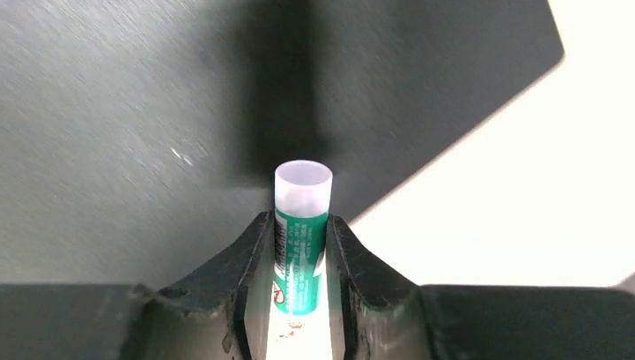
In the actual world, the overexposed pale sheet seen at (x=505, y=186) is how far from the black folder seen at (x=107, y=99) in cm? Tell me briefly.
Roughly 18.3 centimetres.
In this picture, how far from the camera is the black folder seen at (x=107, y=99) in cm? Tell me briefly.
I'd say 13.8 centimetres.
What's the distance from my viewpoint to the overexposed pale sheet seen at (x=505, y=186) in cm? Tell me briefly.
About 19.3 centimetres from the camera.
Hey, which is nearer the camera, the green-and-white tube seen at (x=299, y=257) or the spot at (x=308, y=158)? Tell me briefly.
The green-and-white tube seen at (x=299, y=257), I think.
